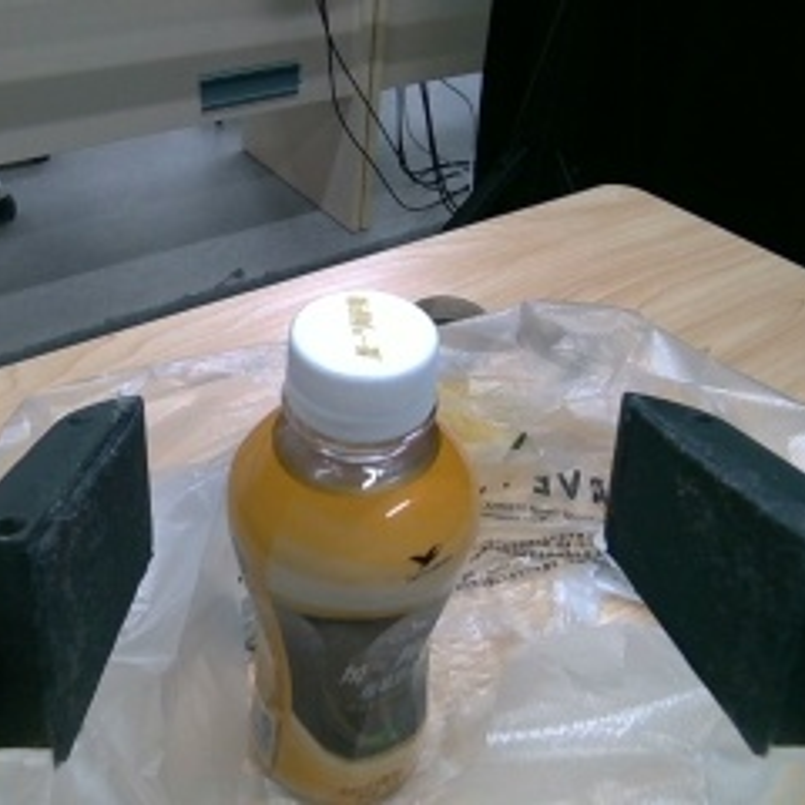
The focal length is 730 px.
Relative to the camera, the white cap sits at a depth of 0.135m.
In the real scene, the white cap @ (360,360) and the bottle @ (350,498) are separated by 0.030m, point to point.
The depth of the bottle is 0.148m.
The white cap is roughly 0.028m across.
